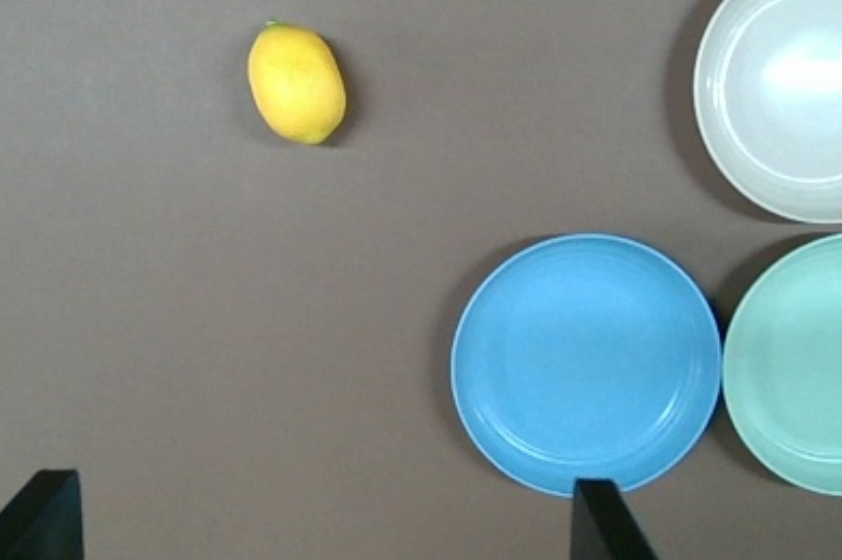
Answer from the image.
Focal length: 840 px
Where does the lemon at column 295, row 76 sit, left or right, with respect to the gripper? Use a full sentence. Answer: Aligning the TCP with the lemon at column 295, row 76 requires a shift to the left.
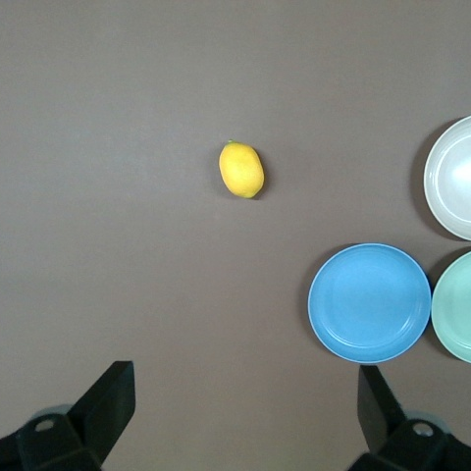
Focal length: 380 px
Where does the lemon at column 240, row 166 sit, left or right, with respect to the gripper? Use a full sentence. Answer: Aligning the TCP with the lemon at column 240, row 166 requires a shift to the left.
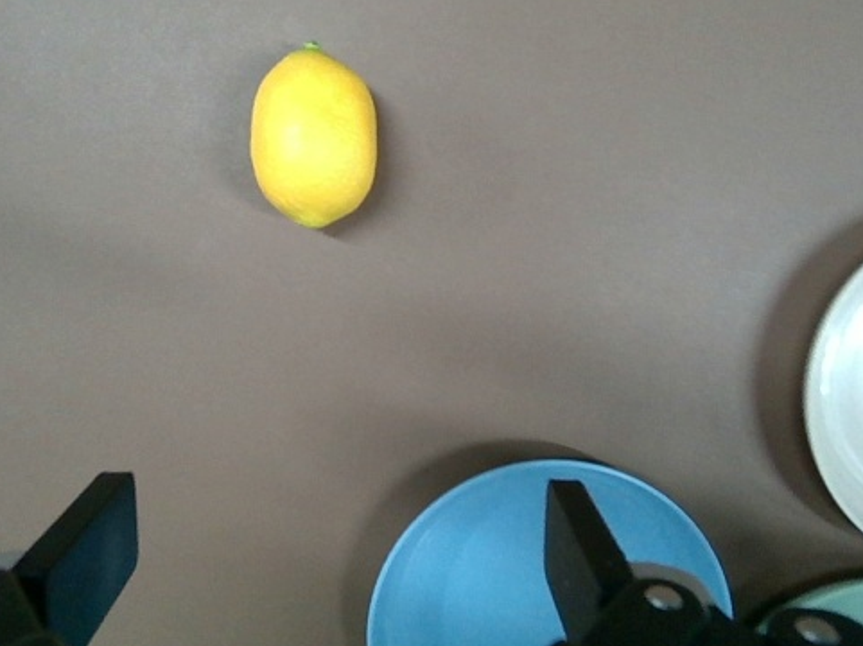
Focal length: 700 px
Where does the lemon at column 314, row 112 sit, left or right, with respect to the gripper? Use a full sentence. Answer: Aligning the TCP with the lemon at column 314, row 112 requires a shift to the left.
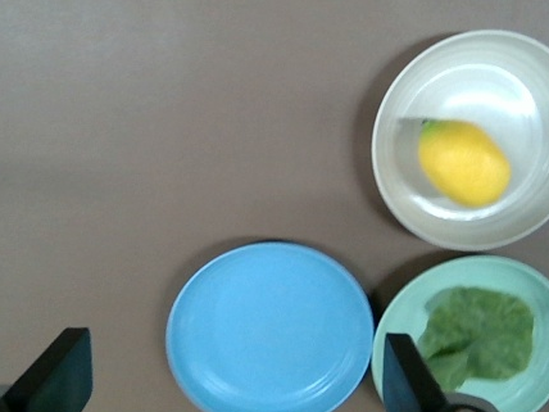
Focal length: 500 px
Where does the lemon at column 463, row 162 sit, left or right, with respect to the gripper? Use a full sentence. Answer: Aligning the TCP with the lemon at column 463, row 162 requires a shift to the right.
